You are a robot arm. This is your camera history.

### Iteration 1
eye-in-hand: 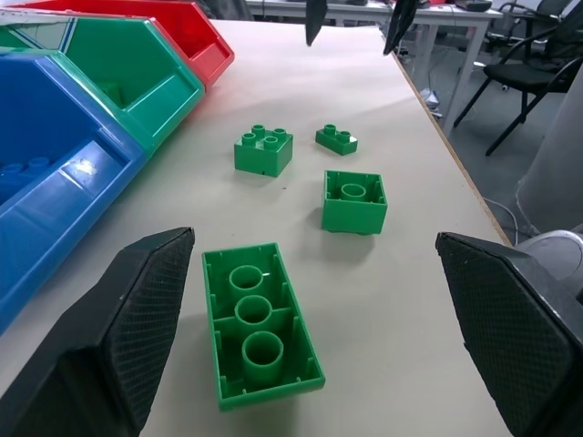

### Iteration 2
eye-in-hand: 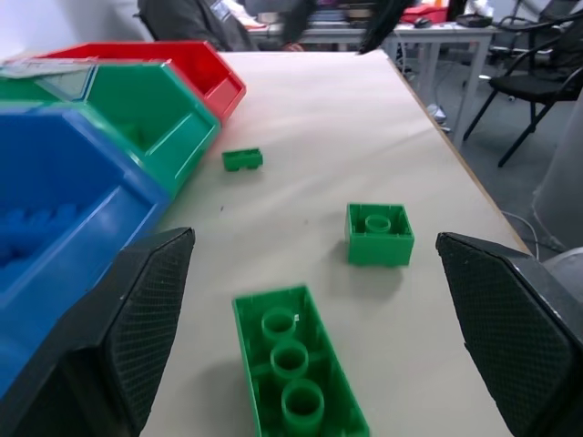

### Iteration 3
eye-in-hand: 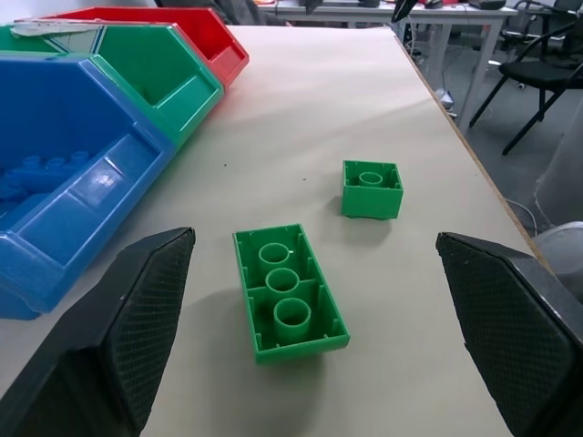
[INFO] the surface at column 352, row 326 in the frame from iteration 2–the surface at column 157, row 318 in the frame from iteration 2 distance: 104mm
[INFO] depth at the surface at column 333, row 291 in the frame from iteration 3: 159mm
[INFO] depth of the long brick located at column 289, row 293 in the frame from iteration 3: 126mm
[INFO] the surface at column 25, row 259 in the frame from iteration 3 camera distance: 117mm
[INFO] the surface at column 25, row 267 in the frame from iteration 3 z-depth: 117mm
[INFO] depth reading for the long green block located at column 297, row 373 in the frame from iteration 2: 112mm
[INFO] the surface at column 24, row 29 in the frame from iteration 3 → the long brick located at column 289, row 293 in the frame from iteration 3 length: 308mm
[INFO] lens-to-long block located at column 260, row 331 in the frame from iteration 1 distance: 110mm
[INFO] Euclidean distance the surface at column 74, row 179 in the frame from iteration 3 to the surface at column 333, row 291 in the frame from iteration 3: 117mm
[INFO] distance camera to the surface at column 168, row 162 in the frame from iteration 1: 246mm
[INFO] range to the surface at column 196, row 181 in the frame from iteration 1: 230mm
